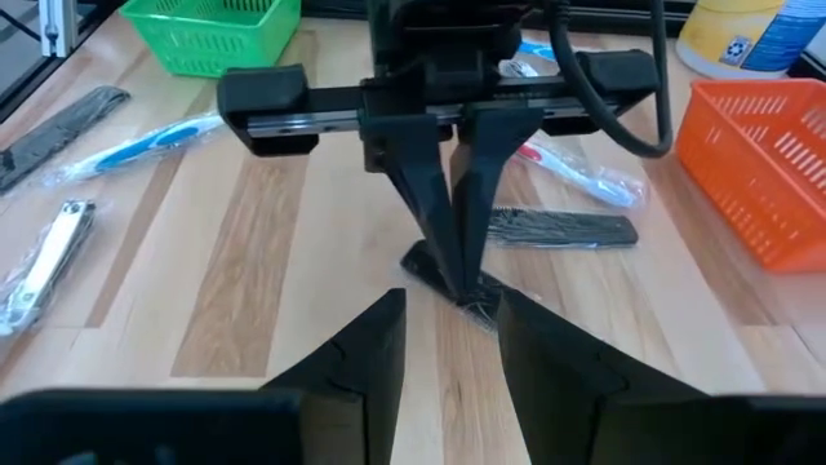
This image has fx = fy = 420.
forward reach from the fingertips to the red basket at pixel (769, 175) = 6.2 in
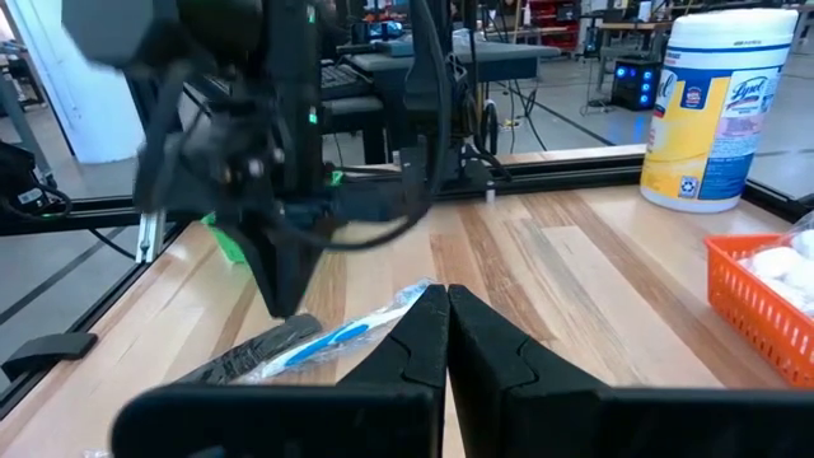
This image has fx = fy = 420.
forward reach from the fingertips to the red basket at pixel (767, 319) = 5.7 in
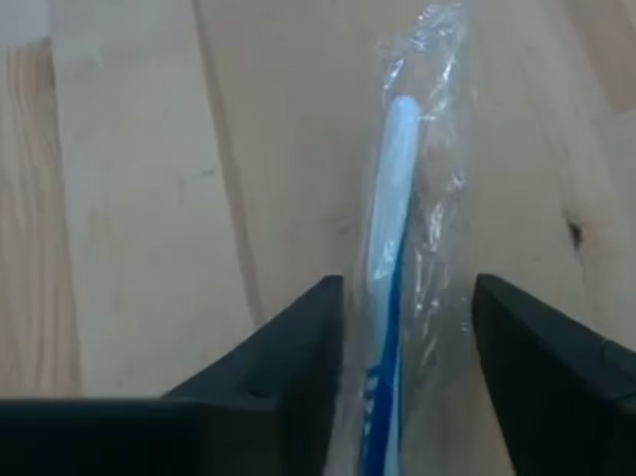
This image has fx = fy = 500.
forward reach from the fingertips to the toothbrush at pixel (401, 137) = 0.6 in
